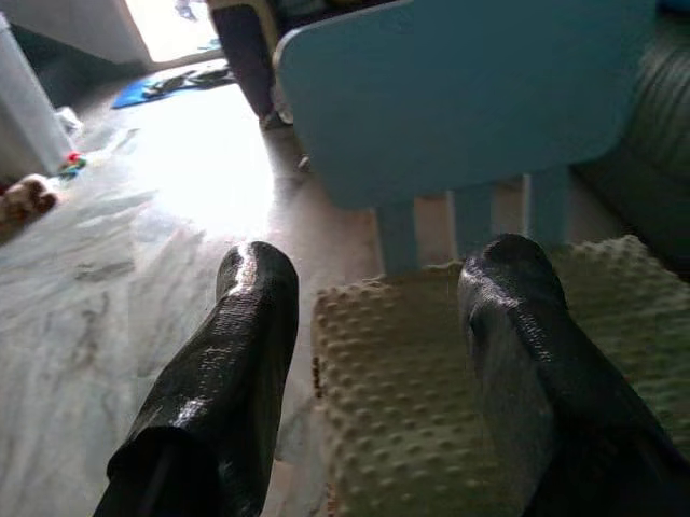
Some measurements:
Find the depth of the point at (x=525, y=42).
(a) 0.19 m
(b) 0.41 m
Answer:
(b)
The point at (x=559, y=191) further away than the point at (x=430, y=470)?
(a) No
(b) Yes
Answer:
(b)
So is the point at (x=287, y=80) further from the camera than 0.22 m, would you say?
(a) No
(b) Yes
Answer:
(b)
